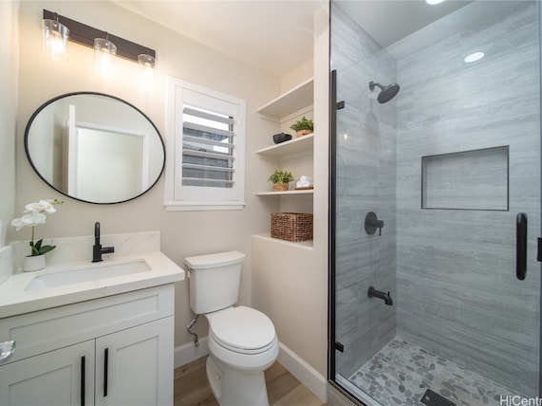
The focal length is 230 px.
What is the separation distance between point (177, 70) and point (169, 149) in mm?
600

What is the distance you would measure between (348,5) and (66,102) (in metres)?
1.82

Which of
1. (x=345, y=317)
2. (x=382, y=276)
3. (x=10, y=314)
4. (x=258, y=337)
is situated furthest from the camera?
(x=382, y=276)

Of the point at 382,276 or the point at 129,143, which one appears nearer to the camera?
the point at 129,143

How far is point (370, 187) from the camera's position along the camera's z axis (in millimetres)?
1662

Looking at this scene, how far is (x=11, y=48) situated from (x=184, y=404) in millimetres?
2118

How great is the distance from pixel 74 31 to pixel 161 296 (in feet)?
5.20

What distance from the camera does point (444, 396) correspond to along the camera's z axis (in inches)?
53.3

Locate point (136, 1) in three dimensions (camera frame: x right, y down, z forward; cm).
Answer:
(-86, -129, 146)

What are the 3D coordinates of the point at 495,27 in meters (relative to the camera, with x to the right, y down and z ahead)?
(1.41, -1.11, 1.40)

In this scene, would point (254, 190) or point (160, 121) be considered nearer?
point (160, 121)

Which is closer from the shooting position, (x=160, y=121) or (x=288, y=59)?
(x=160, y=121)

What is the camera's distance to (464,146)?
1.59 metres

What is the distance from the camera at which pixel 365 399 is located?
127 centimetres

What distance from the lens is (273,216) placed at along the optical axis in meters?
1.89

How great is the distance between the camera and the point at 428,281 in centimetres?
176

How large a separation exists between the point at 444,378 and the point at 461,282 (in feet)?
2.11

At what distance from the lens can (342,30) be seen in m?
1.50

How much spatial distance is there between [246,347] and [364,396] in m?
0.76

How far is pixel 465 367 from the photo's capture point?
1.56 m

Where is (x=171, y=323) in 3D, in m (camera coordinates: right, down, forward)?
(-0.50, 0.61, 1.14)

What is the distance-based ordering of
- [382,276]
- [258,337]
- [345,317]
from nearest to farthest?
[258,337]
[345,317]
[382,276]

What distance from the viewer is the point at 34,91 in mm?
1256
